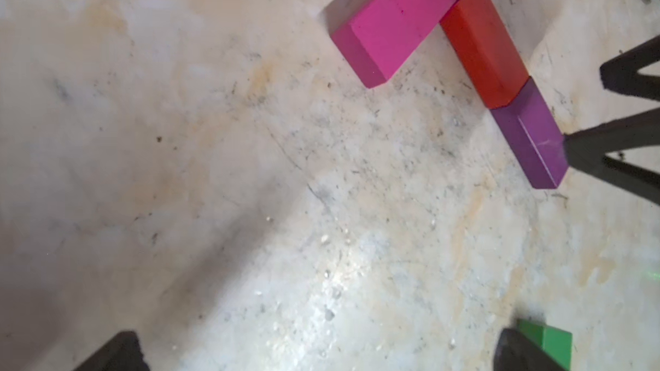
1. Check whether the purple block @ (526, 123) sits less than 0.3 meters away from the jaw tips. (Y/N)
Y
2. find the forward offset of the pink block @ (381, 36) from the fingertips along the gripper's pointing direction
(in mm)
100 millimeters
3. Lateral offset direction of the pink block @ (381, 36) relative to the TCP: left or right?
right
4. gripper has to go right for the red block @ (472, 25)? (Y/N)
Y
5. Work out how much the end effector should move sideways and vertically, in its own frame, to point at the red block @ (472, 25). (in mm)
right: 83 millimeters; up: 52 millimeters
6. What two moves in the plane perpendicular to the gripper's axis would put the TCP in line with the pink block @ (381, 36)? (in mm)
right: 30 millimeters; up: 54 millimeters
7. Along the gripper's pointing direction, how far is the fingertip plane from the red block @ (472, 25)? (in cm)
13.5 centimeters
